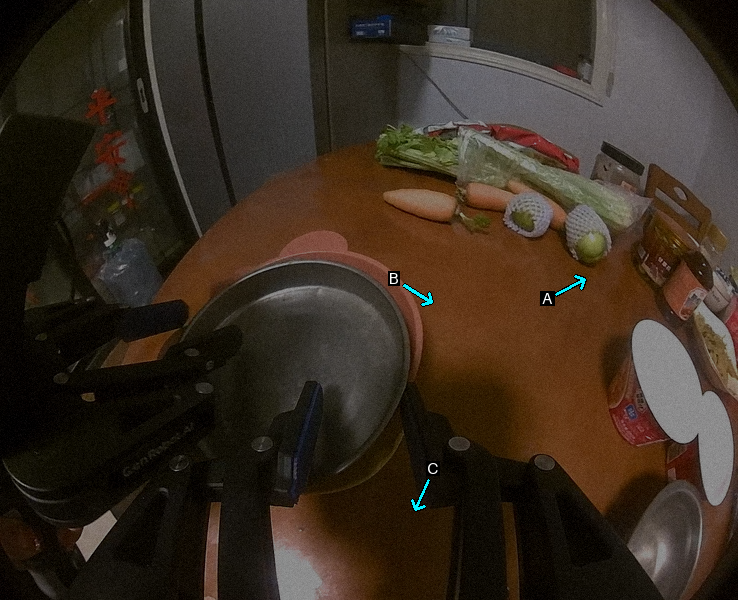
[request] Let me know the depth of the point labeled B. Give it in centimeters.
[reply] Approx. 23 centimetres.
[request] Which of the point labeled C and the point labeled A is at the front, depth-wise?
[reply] The point labeled C.
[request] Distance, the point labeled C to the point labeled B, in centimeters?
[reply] Approx. 16 centimetres.
